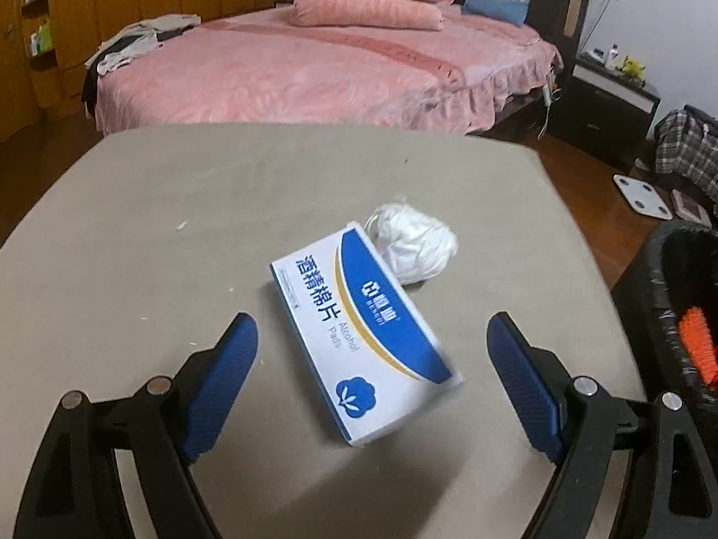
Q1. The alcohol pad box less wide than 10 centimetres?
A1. Yes

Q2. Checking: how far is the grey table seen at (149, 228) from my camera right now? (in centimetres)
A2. 23.4

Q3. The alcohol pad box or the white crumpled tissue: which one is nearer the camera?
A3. alcohol pad box

